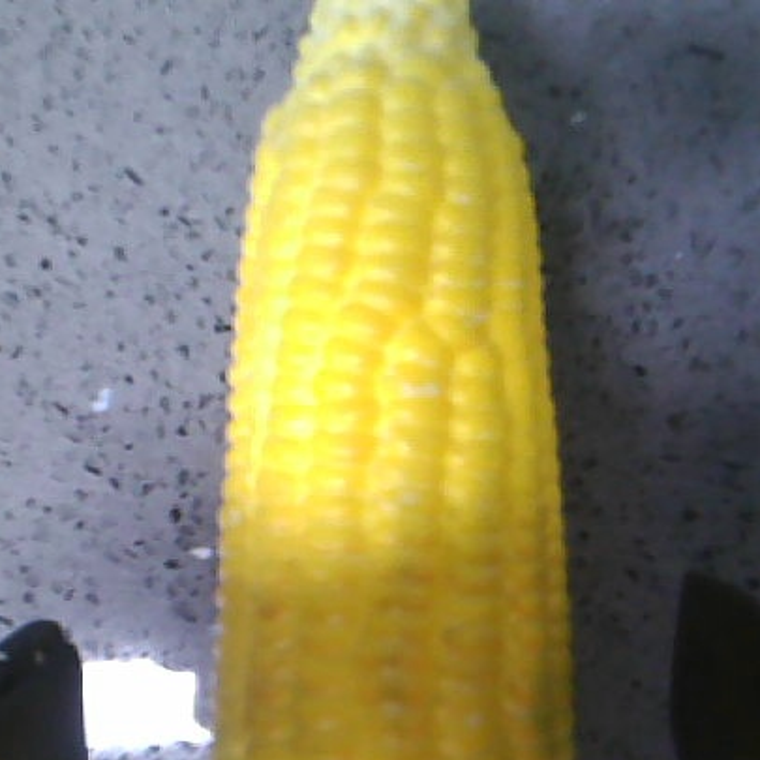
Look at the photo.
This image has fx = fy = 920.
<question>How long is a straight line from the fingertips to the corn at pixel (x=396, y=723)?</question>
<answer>I estimate 0.9cm.</answer>
